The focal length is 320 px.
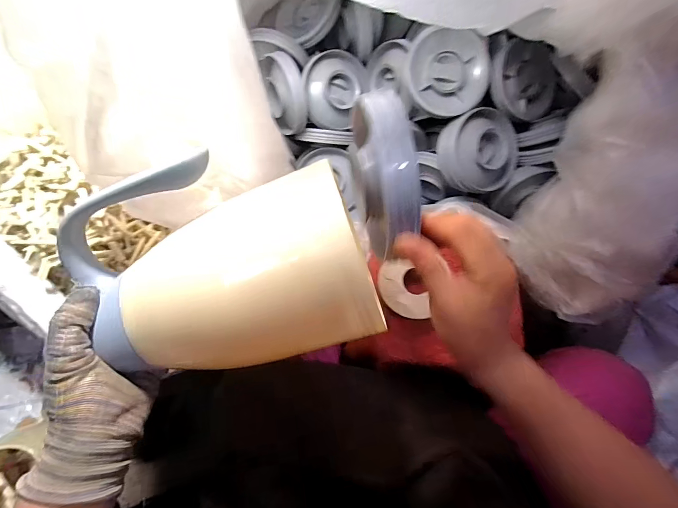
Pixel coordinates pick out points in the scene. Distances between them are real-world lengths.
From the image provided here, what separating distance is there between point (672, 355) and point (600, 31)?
43.0cm

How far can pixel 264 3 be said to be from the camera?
63.8 cm

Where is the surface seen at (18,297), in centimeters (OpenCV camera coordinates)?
(-39.7, 5.5, 40.1)

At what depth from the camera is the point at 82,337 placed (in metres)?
0.233

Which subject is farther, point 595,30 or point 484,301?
point 595,30

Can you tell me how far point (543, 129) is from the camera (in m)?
0.537

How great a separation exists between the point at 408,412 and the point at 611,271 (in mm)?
311

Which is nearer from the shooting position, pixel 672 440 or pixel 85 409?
pixel 85 409

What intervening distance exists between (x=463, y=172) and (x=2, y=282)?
65.5cm

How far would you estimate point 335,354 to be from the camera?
0.423 meters

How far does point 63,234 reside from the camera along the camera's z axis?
22.6cm

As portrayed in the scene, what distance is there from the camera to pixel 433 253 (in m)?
0.224

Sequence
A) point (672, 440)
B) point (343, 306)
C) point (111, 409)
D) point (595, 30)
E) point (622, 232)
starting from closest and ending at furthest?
point (343, 306) → point (111, 409) → point (595, 30) → point (622, 232) → point (672, 440)

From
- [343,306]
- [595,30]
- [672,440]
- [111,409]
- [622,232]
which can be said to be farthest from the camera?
[672,440]

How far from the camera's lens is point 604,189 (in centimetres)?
35.3

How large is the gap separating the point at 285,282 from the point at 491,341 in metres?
0.151

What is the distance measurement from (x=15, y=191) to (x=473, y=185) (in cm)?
66.8

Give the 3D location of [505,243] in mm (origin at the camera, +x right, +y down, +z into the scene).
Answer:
(251, -15, 486)

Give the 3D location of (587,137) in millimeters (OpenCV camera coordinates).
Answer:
(274, -129, 357)

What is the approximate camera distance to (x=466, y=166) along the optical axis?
529mm

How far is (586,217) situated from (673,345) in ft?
0.767

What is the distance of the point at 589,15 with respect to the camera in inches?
11.84
